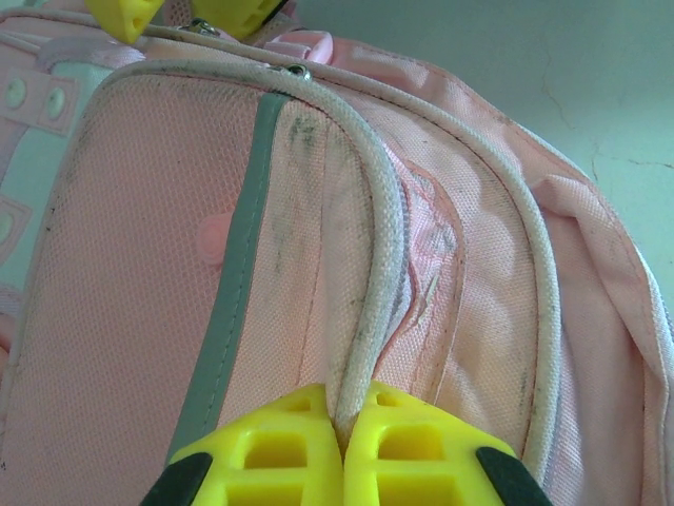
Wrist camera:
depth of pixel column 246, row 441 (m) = 0.07
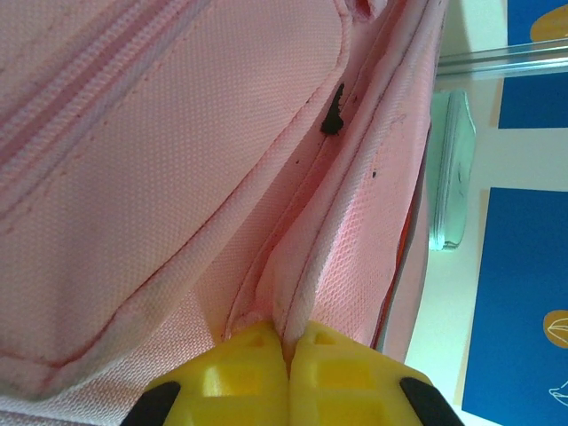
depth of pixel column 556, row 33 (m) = 0.56
